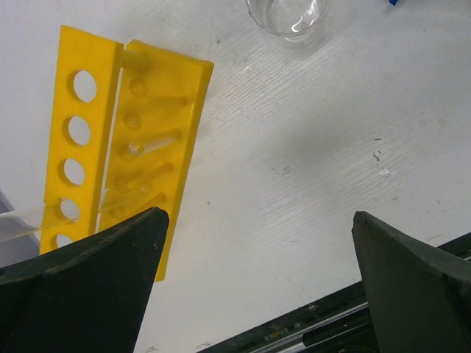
If the end effector travels 0.073 meters straight along where it's pointed, does it stop short of the yellow holed tube rack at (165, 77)? True or false? Answer: True
What left-right shift would put the TCP in line with the yellow holed tube rack in metres? Tell me briefly. Answer: 0.088 meters to the left.
